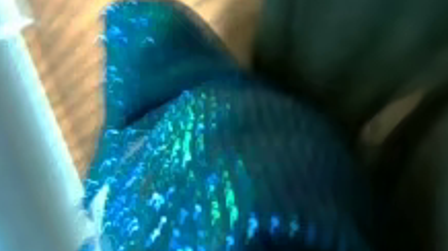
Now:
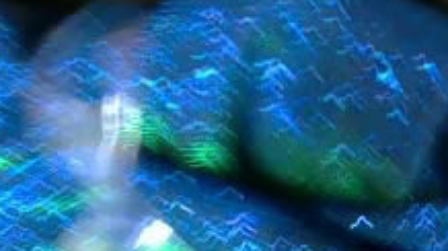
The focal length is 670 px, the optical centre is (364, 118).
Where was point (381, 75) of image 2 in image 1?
out of view
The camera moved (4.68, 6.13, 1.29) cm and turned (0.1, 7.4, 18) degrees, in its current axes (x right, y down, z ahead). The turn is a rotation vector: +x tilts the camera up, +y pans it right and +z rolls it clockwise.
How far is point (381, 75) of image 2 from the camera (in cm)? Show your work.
Same point in image 1: out of view, so can't triangulate
Depth by eye ≈ 17.1 cm
